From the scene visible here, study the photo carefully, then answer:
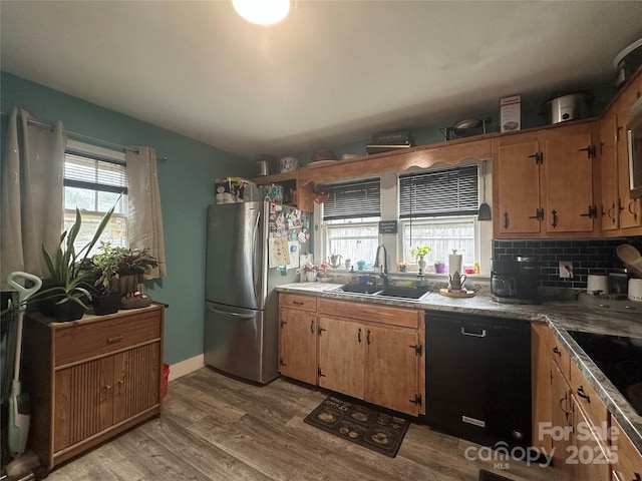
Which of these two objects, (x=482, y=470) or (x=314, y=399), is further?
(x=314, y=399)

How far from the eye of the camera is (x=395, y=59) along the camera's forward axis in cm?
160

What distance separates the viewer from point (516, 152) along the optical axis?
6.24 feet

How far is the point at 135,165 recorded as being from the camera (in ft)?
7.59

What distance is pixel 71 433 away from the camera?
5.18 ft

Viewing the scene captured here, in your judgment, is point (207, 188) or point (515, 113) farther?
point (207, 188)

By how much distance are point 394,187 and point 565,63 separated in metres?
1.45

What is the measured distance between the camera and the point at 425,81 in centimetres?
182

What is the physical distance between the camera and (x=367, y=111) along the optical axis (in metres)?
2.25

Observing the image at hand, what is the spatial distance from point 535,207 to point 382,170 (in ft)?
3.89

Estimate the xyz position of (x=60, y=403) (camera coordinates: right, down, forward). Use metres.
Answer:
(-1.53, 0.96, 1.54)

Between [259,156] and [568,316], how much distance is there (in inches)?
131

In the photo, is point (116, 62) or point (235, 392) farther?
point (235, 392)

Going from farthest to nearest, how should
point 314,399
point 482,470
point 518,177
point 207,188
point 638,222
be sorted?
point 207,188
point 314,399
point 518,177
point 482,470
point 638,222

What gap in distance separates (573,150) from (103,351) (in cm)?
339

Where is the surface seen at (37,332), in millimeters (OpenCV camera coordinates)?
(-1772, 574, 1635)

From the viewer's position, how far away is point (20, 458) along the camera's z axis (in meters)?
1.54

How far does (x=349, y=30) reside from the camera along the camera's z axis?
4.56 ft

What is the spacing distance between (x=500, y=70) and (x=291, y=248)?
2.23 metres

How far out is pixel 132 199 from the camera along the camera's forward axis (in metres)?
2.30

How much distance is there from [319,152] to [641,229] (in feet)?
7.90

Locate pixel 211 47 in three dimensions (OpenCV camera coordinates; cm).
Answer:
(-64, -112, 151)

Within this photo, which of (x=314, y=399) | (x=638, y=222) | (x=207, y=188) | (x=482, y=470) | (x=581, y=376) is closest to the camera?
(x=581, y=376)
